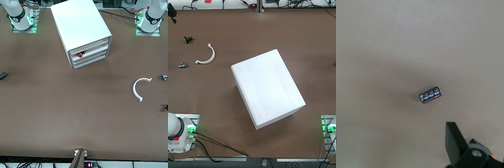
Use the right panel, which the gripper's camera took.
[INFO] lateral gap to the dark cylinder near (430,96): Right by 8.9 cm
